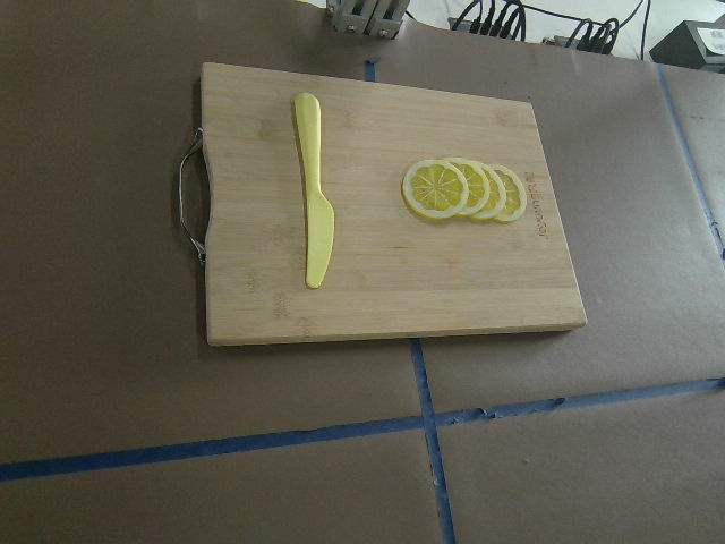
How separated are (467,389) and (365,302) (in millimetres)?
113

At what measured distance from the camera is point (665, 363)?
51.3 cm

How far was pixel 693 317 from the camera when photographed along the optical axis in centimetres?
54.4

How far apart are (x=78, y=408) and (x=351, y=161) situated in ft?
0.920

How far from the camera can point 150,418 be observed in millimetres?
355

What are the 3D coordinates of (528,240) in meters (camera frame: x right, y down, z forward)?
(0.154, -0.032, 0.490)

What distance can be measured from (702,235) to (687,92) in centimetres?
20.9

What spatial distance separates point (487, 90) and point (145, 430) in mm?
458

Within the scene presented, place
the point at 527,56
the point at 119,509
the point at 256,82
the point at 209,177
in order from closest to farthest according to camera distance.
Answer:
the point at 119,509 → the point at 209,177 → the point at 256,82 → the point at 527,56

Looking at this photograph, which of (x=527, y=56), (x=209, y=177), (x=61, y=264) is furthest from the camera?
(x=527, y=56)

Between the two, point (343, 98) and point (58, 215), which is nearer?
point (58, 215)

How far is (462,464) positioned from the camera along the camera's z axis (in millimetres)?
414

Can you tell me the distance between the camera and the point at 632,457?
18.31 inches

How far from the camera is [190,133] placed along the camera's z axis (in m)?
0.434

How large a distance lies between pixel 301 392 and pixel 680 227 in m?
0.463

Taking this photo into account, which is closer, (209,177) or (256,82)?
(209,177)

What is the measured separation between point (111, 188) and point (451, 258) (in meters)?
0.278

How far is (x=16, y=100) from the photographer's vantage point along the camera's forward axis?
398mm

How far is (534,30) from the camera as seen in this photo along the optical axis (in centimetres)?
67.7

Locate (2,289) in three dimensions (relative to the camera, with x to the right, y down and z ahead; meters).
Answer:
(-0.242, 0.010, 0.353)

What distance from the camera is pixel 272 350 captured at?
396 millimetres

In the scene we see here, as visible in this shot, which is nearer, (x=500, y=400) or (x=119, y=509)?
(x=119, y=509)

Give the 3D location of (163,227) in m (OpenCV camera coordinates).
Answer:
(-0.152, -0.036, 0.401)
